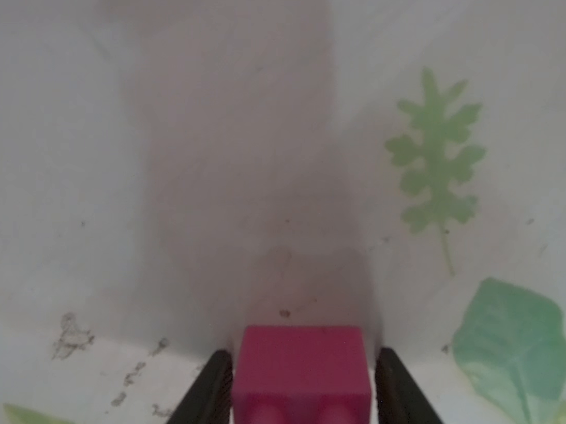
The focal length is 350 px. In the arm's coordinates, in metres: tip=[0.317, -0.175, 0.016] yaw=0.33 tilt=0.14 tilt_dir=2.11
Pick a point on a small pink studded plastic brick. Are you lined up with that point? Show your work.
Small pink studded plastic brick: pixel (302, 373)
Where the gripper would land: (306, 370)
Offset right in the image ≈ 0.000 m
Offset up in the image ≈ 0.009 m
Image right, in the arm's axes = (cos(yaw), sin(yaw)) = (cos(0.33), sin(0.33)) = (0.946, 0.324)
Image up, in the arm's axes = (-sin(yaw), cos(yaw)) = (-0.324, 0.946)
Move = offset right × image right + offset up × image up = 0.000 × (0.946, 0.324) + 0.009 × (-0.324, 0.946) = (-0.003, 0.009) m
Target = tip + move = (0.317, -0.175) + (-0.003, 0.009) = (0.314, -0.166) m
Distance to move = √((-0.003)² + 0.009²) = 0.009 m
Lined up (within 0.02 m)? 0.009 < 0.02, so yes
